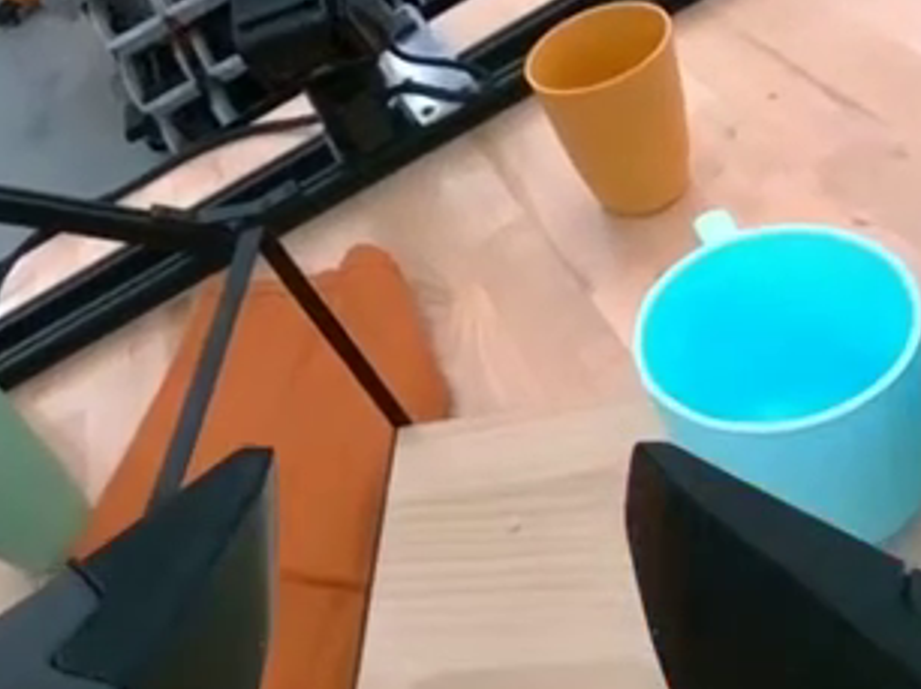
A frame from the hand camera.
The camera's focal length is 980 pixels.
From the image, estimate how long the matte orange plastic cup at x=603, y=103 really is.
11.6 cm
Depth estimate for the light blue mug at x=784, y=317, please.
34.4 cm
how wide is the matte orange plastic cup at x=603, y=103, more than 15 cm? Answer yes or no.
No
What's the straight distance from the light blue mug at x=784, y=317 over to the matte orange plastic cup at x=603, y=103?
19.8 cm
